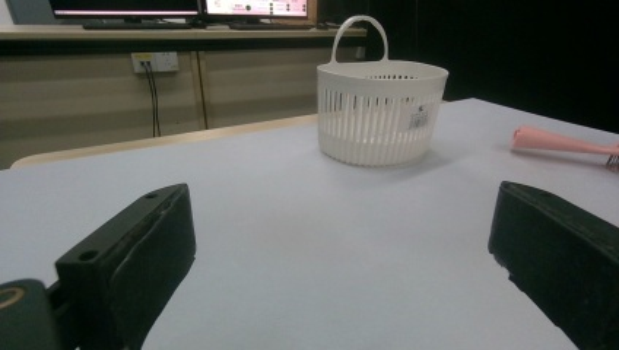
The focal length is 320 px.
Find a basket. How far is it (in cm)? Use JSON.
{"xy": [381, 95], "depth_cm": 31.9}
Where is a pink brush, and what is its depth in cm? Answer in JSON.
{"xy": [532, 137], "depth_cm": 39.3}
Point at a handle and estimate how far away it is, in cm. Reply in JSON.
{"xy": [349, 22], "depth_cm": 37.6}
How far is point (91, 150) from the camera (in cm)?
44.0
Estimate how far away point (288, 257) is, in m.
0.230
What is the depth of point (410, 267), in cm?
22.5
